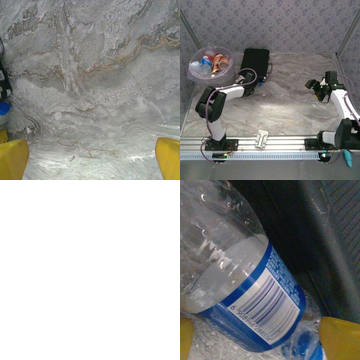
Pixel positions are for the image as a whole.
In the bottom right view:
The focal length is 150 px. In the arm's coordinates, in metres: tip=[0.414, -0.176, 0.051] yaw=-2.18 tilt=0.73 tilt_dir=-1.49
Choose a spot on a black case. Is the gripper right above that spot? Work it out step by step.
Black case: at (333, 236)
Spot straight below the gripper: (255, 325)
Gap right in the image: about 0.025 m
Gap up in the image: about 0.053 m
Image right, in the arm's axes = (cos(yaw), sin(yaw)) = (cos(-2.18), sin(-2.18)) = (-0.572, -0.820)
Image up, in the arm's axes = (-sin(yaw), cos(yaw)) = (0.820, -0.572)
Move = gap right * image right + gap up * image up = 0.025 * (-0.572, -0.820) + 0.053 * (0.820, -0.572) = (0.029, -0.051) m
Goal = tip + move = (0.414, -0.176) + (0.029, -0.051) = (0.443, -0.227) m
Distance to move = sqrt(0.029^2 + (-0.051)^2) = 0.059 m
Lined up (within 0.02 m)? 0.059 >= 0.02, so no
